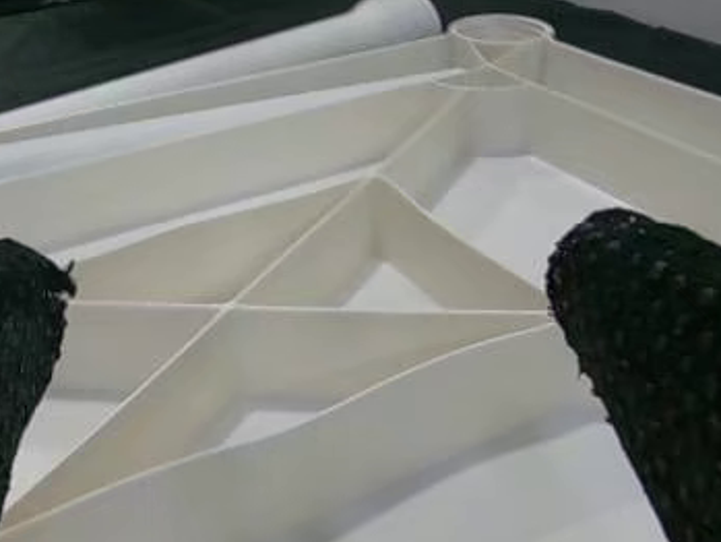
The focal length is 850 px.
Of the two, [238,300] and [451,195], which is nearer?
[238,300]

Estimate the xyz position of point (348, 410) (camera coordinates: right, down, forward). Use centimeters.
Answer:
(-0.3, 3.3, 20.9)

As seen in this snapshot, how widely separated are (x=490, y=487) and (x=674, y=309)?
5.29 inches

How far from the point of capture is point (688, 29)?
1.900 feet

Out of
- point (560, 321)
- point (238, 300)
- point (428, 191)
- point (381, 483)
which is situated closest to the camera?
point (560, 321)

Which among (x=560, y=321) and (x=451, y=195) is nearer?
(x=560, y=321)

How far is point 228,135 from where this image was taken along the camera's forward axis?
0.34m

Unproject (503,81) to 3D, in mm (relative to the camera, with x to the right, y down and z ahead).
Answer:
(65, -87, 397)

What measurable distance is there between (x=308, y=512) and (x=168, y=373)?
0.05 meters

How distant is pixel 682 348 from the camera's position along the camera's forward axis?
8.3 centimetres

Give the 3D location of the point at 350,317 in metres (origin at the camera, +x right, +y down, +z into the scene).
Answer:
(-0.003, 0.013, 0.242)

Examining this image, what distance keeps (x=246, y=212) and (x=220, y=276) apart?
0.090ft

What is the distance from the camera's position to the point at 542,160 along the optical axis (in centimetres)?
38.1

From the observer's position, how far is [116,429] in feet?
0.67

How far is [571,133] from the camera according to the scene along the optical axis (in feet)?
1.22

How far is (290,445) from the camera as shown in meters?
0.20

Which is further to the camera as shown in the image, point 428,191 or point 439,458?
point 428,191

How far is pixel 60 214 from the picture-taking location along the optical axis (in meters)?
0.30

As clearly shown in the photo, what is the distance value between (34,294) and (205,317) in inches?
5.94

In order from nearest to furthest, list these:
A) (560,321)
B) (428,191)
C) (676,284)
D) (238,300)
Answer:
(676,284)
(560,321)
(238,300)
(428,191)

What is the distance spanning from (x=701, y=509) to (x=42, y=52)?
0.53 meters

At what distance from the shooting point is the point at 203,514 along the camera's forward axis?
0.640 ft

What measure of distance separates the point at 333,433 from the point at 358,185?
128 millimetres
